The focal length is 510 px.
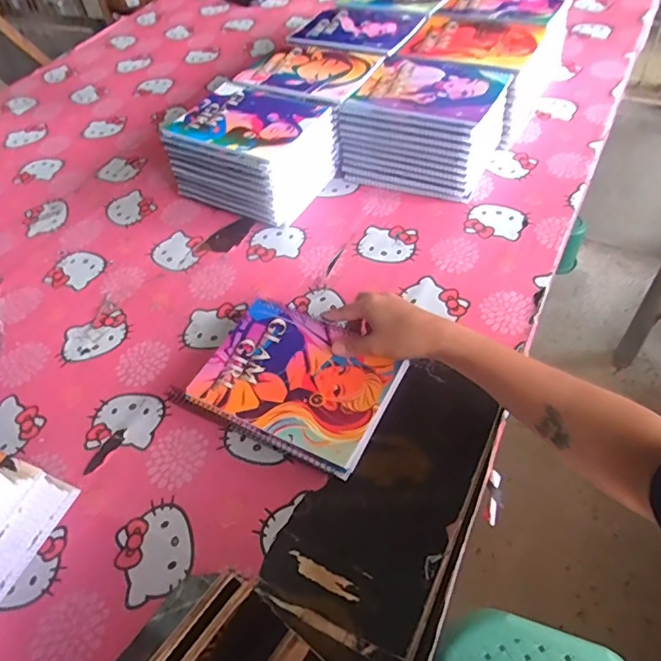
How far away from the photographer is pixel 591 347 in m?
1.687

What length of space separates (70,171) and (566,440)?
91.9 centimetres

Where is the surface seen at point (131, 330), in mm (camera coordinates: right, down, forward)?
(-258, 0, 663)

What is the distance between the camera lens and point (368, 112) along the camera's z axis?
73.8 cm

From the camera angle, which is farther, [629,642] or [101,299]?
[629,642]

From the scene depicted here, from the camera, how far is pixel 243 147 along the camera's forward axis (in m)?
0.695

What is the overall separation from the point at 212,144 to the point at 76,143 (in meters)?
0.460

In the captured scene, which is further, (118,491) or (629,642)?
(629,642)

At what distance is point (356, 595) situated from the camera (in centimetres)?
44.1

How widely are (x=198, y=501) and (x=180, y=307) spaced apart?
0.893 feet

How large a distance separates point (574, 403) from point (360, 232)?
0.396m

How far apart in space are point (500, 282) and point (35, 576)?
1.964ft

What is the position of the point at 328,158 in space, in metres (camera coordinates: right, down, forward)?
(-0.003, -0.270, 0.806)

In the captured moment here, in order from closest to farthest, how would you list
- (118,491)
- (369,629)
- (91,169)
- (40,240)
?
(369,629), (118,491), (40,240), (91,169)

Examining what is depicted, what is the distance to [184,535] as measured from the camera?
48.9cm

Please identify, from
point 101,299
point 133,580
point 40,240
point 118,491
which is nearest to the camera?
point 133,580

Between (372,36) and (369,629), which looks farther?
(372,36)

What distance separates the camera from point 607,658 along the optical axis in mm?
625

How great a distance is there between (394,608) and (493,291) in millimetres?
383

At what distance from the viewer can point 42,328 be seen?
683mm

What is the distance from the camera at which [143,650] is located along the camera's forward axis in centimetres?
42.7

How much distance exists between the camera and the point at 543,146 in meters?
0.833

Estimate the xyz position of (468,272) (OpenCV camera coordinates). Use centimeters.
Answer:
(18.0, -7.6, 66.8)
